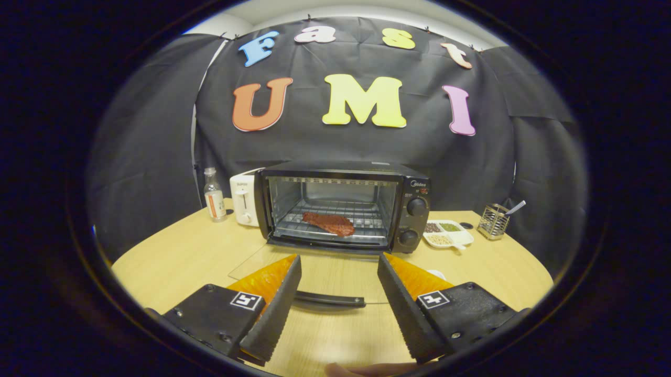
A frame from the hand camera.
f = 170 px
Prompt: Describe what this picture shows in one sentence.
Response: An open, empty gripper faces a black toaster oven with its door down and a reddish-brown piece of food inside, on a light wooden table in front of a black curtain with colourful letters.

Prompt: depth of the toaster oven at (414,193)
Response: 28.1 cm

Prompt: How far is the toaster oven at (414,193) to the white toaster at (243,199)?
Response: 41.5 cm

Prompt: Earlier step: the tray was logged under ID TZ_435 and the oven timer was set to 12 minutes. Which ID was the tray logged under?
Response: TZ_435

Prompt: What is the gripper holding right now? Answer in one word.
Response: Nothing

Prompt: From where this photo was taken, how far away is the white toaster at (243,199)?
Response: 40.6 cm

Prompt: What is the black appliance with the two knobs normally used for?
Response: Baking or toasting food

